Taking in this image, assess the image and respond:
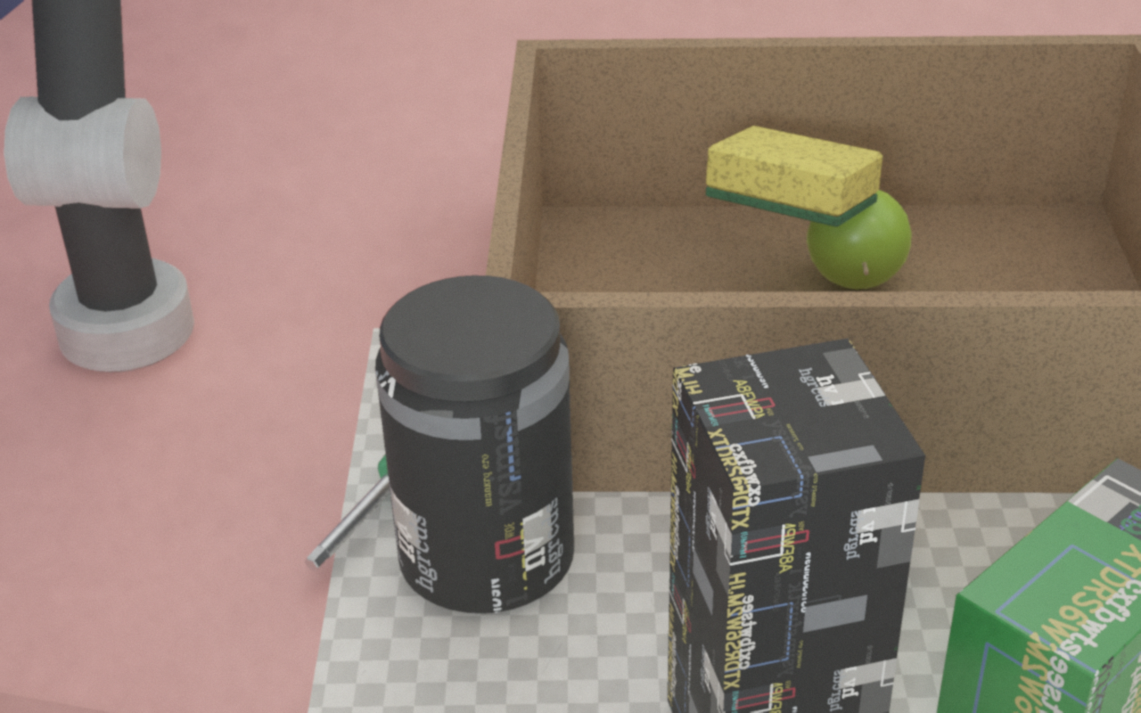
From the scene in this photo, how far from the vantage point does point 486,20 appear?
1331 mm

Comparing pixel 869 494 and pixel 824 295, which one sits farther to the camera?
pixel 824 295

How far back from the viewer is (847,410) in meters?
0.596

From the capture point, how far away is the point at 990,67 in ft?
3.318

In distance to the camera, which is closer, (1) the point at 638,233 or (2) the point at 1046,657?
(2) the point at 1046,657

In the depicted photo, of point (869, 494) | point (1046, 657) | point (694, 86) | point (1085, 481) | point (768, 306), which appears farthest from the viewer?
point (694, 86)

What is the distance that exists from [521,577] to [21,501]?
288 mm

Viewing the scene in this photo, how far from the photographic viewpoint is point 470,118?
1.193 meters

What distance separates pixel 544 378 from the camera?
71.8 cm

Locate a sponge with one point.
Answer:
(793,176)

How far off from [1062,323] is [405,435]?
323 millimetres

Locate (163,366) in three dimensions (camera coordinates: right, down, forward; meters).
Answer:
(-0.243, 0.006, 0.953)

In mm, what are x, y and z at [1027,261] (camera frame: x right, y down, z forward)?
(290, -60, 1015)

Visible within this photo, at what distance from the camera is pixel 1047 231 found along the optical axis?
3.423 ft

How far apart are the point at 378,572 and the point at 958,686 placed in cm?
29.0

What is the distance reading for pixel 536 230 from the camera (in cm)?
101.3

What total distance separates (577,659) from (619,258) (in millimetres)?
343

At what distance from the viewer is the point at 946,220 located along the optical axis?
105.7cm

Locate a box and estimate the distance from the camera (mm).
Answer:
(788, 534), 582 mm
